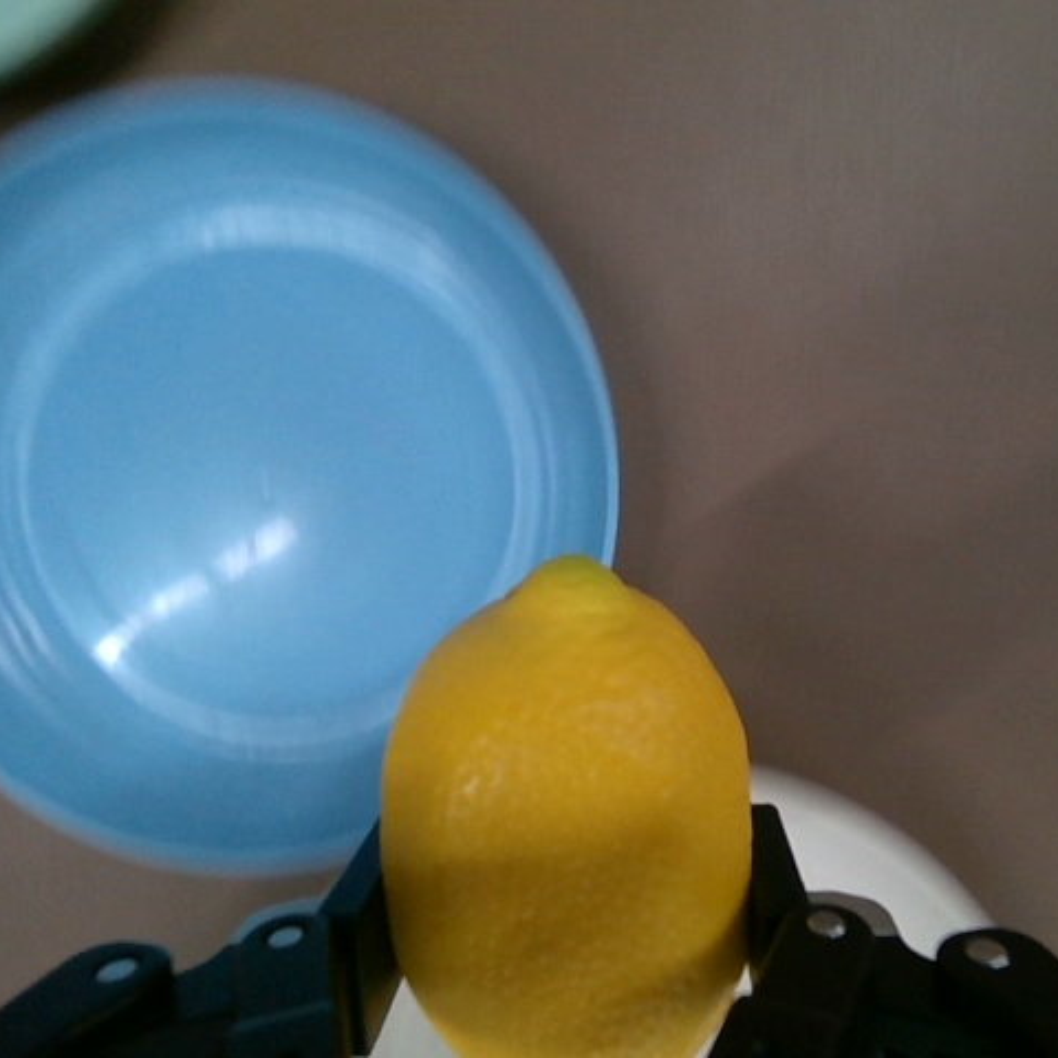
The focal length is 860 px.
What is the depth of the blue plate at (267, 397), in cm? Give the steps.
Actual span ≈ 20.8 cm
Opposite edges: (270, 84), (270, 871)
Apparent span = 871 - 84 = 787 px
Depth = focal length × actual span / apparent span = 860 × 20.8 / 787 = 22.7 cm
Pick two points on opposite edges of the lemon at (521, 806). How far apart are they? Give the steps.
Actual span ≈ 5.3 cm
Opposite edges: (382, 806), (748, 806)
Apparent span = 748 - 382 = 366 px
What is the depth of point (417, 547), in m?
0.23
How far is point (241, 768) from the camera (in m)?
0.23
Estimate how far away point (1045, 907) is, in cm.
25.3
